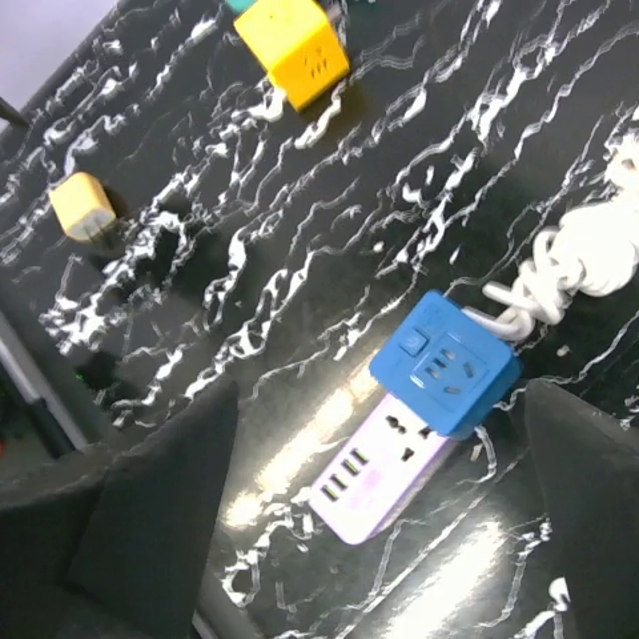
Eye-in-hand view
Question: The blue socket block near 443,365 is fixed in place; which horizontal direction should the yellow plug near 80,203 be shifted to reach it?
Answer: Right

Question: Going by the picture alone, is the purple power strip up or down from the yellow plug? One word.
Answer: Down

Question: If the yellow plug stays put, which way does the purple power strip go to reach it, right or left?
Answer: Left

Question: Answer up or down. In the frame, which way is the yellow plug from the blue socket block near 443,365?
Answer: Up

